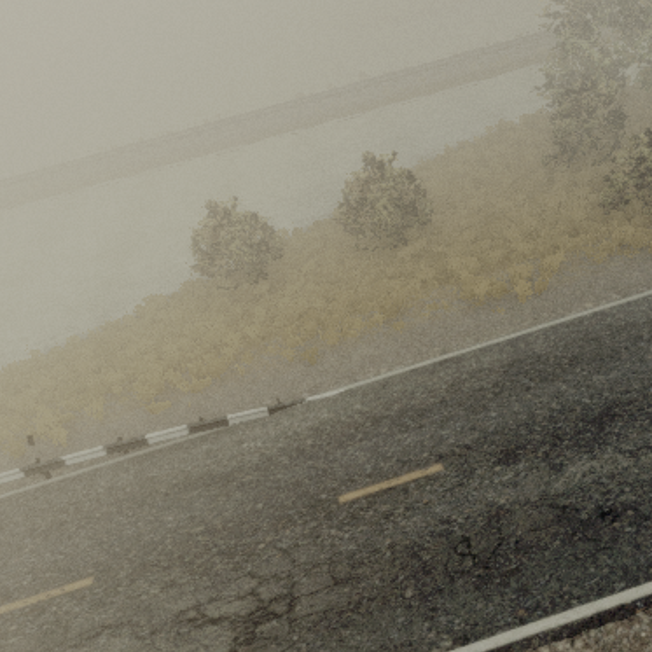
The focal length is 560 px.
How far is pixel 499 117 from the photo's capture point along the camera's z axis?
102 ft

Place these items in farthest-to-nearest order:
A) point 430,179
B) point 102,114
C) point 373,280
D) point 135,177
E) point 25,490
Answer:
point 102,114 > point 135,177 > point 430,179 > point 373,280 > point 25,490

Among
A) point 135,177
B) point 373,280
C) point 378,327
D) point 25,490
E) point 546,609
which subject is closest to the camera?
point 546,609

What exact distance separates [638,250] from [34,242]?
100 ft

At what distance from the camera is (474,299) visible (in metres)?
16.6

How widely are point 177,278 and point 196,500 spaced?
1333cm

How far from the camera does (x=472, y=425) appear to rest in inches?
472

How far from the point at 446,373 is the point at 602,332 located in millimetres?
4004

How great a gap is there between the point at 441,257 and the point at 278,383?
7115 mm

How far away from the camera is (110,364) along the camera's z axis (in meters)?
18.6

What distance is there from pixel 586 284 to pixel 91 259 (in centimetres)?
2267

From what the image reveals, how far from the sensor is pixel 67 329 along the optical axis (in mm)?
22456

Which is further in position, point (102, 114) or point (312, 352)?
point (102, 114)

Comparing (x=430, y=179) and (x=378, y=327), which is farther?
(x=430, y=179)

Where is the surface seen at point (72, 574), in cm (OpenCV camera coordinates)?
(-515, 510, 1142)

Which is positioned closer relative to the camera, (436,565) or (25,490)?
(436,565)

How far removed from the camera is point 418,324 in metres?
16.2

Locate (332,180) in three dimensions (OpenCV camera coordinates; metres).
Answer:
(0.47, -7.21, 29.13)

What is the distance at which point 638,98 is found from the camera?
27267 mm

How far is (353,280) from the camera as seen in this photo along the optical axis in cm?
1924
